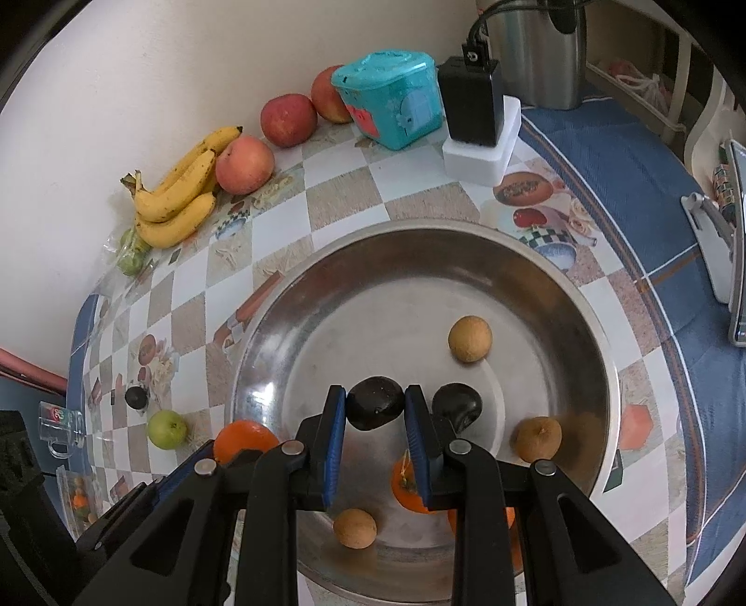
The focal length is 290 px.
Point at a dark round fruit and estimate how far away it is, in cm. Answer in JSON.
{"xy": [374, 402], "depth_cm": 11.5}
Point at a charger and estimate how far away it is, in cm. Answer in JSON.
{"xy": [472, 99], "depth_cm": 13.9}
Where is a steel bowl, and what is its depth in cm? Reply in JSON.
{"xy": [376, 301], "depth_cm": 19.3}
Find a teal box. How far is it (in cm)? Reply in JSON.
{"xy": [390, 93], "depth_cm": 18.1}
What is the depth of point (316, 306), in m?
0.196
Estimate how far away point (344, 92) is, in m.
0.196
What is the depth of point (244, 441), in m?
0.127
